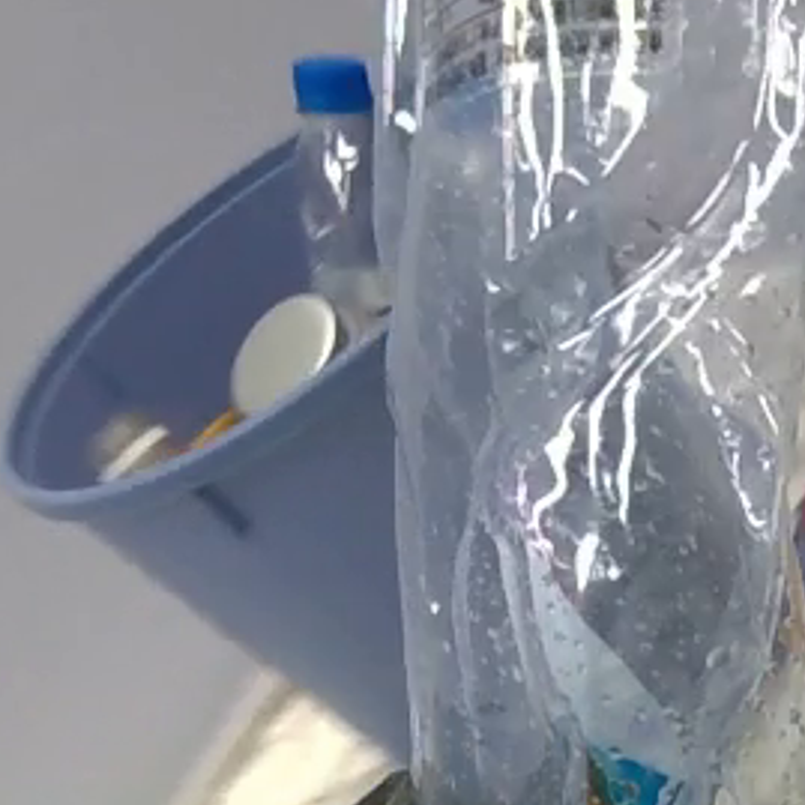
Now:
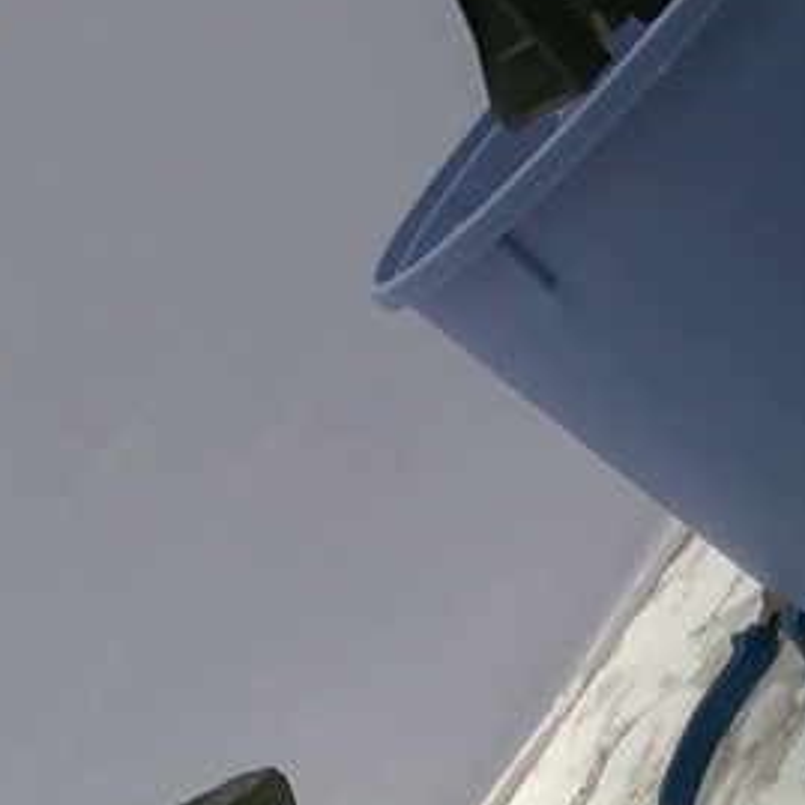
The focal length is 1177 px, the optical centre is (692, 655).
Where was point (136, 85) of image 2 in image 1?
out of view
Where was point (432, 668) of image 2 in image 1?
out of view
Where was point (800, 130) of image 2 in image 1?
hidden
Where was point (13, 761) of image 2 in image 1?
out of view
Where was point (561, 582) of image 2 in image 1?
[145, 738]
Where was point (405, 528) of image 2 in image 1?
out of view
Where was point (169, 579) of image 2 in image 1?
out of view
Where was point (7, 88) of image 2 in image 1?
out of view
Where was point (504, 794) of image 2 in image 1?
out of view
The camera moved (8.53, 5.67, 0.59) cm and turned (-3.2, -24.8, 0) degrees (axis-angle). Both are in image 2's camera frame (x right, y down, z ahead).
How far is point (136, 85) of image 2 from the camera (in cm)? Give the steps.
Match in image 1: out of view, so can't triangulate
Depth by eye ≈ 63.3 cm
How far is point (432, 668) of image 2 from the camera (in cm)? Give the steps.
Match in image 1: out of view, so can't triangulate
Depth by eye ≈ 75.5 cm
